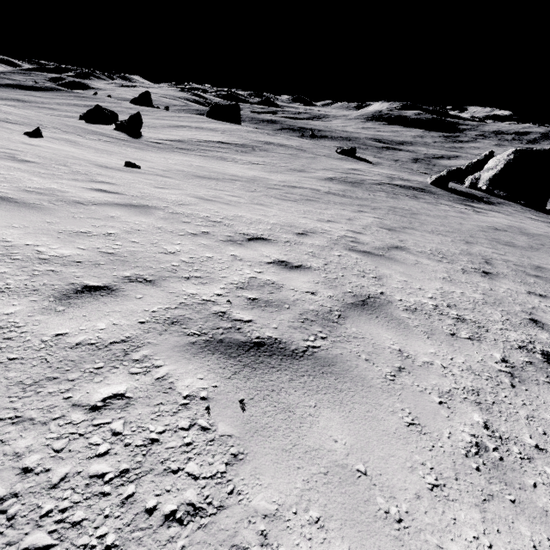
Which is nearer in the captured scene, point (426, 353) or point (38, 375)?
point (38, 375)

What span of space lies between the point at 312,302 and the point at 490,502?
193cm

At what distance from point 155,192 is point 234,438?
6271mm

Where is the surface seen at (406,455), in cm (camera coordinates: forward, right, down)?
(153, 73, 100)

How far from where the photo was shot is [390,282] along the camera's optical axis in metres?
4.27

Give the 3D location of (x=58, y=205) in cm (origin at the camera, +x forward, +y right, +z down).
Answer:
(387, -305, -97)

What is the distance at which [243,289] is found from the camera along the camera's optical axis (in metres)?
2.88

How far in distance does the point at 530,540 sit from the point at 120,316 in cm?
255

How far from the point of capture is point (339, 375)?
2012 millimetres

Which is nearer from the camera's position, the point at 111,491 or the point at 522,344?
the point at 111,491

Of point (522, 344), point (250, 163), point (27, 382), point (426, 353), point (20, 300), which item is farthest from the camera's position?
point (250, 163)

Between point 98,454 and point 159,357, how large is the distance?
1.99 feet

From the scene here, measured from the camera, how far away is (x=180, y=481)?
1.11 meters

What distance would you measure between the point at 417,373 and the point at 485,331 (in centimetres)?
185

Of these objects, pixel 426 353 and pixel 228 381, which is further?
pixel 426 353

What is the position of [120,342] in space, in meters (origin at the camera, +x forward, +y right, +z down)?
(1.71, -0.96, 0.42)

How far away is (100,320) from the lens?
72.7 inches

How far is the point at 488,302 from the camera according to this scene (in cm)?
456

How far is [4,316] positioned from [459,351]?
377 centimetres

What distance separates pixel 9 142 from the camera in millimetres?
9242

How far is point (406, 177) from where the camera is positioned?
30516mm

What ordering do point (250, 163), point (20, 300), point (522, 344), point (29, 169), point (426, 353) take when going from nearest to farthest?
1. point (20, 300)
2. point (426, 353)
3. point (522, 344)
4. point (29, 169)
5. point (250, 163)

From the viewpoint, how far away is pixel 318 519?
1120mm
